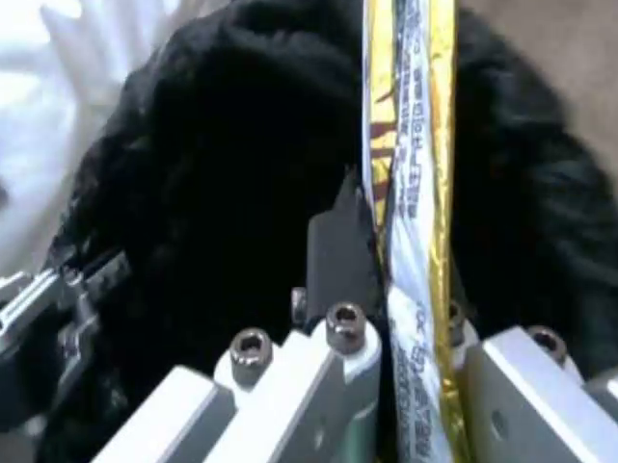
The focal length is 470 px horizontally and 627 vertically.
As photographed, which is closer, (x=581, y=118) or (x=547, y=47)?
(x=581, y=118)

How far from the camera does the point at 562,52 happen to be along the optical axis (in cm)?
74.4

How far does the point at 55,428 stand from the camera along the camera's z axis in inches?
9.11

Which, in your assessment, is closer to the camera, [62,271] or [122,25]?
[62,271]

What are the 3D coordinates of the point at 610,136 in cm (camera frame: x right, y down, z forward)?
(41.8, -9.9, 63.0)

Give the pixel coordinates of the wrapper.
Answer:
(413,95)

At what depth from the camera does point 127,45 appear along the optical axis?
1.862 feet

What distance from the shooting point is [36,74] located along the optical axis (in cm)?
51.6

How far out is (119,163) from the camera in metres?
0.26

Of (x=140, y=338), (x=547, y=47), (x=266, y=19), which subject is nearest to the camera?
(x=266, y=19)

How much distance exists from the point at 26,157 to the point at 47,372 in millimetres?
365

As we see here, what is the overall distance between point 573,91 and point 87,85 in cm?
68.2

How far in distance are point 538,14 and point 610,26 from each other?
12.3 centimetres

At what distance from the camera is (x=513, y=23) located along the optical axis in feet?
2.72

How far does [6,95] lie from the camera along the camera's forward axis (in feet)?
1.65

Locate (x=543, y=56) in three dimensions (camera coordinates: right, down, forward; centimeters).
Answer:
(39.2, -22.0, 76.0)

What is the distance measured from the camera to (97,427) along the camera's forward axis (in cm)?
24.7

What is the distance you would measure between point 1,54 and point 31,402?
39.6 centimetres
